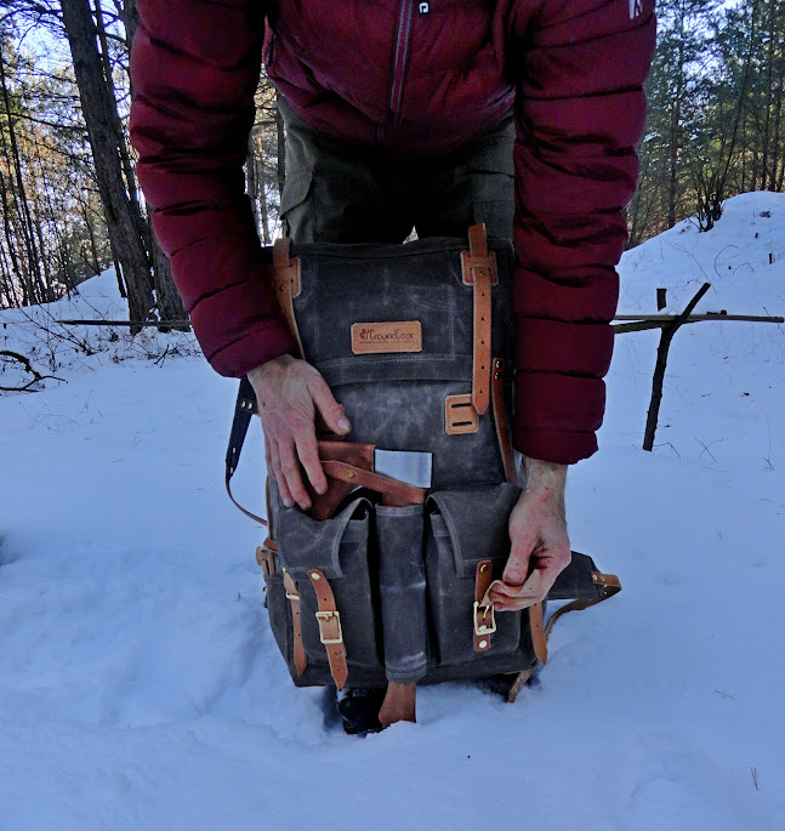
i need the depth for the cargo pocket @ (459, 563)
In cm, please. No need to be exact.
About 75 cm
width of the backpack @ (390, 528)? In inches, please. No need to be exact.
About 13 in
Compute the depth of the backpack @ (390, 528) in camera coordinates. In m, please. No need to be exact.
About 0.76 m
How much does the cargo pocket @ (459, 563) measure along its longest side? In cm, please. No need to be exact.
About 19 cm
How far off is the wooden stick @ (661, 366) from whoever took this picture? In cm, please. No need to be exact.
About 165 cm
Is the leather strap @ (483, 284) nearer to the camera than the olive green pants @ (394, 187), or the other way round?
The leather strap
